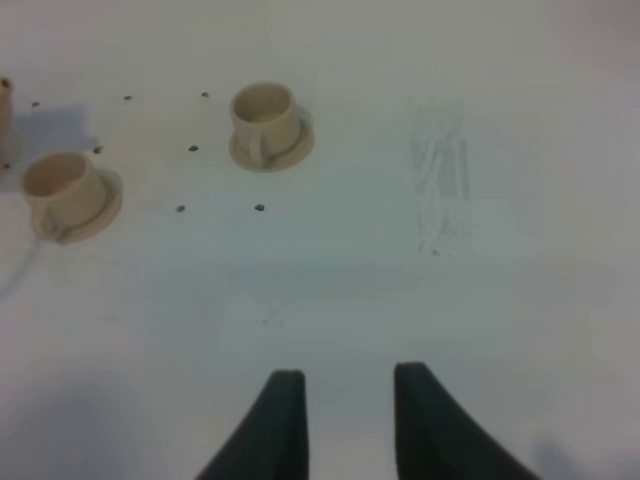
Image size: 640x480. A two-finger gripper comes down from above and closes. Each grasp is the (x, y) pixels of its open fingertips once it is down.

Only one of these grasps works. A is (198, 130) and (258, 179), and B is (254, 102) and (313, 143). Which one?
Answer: B

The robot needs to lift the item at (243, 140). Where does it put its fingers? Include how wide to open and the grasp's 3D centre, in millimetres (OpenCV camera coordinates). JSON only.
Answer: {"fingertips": [[224, 140], [311, 117]], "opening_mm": 75, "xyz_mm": [-41, -95, 499]}

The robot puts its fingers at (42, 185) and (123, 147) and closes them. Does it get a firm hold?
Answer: No

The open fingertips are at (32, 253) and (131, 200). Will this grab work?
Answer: No

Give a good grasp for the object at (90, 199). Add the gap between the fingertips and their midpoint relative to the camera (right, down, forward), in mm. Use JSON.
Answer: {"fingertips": [[19, 227], [114, 174]], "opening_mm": 81, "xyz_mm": [-194, -34, 473]}

